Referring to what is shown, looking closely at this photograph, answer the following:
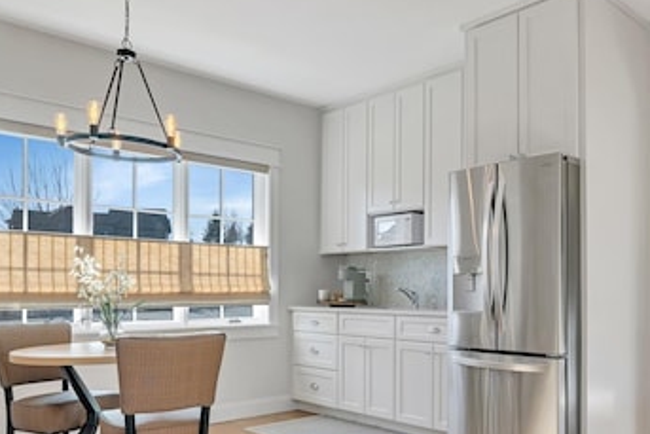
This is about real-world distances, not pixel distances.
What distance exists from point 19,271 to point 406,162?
2816mm

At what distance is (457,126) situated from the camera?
450 centimetres

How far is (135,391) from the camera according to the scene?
270cm

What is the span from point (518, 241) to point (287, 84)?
2.78m

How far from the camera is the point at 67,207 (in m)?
4.59

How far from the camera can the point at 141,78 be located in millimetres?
4914

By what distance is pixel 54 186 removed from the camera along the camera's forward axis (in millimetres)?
4570

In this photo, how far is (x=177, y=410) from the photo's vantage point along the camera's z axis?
2858 millimetres

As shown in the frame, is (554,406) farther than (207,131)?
No

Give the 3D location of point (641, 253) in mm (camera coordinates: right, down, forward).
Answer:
(1998, 215, 3441)

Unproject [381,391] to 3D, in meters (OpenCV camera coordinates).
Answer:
(0.44, 1.34, 4.42)

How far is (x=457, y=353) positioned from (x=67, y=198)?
296cm

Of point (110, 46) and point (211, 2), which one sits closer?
point (211, 2)

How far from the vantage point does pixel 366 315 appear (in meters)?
4.61

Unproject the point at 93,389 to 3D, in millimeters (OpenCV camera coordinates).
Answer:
(-1601, 1245, 4464)

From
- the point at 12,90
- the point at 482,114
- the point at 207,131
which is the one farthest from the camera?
the point at 207,131

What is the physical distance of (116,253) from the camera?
4.65m

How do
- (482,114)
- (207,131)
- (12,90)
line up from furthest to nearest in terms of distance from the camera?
(207,131)
(12,90)
(482,114)

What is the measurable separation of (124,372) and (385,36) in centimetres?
274

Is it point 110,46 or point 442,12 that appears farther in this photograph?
point 110,46

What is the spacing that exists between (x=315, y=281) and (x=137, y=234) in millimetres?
1633

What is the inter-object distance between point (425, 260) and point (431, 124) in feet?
3.79

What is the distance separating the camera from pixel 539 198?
309 cm
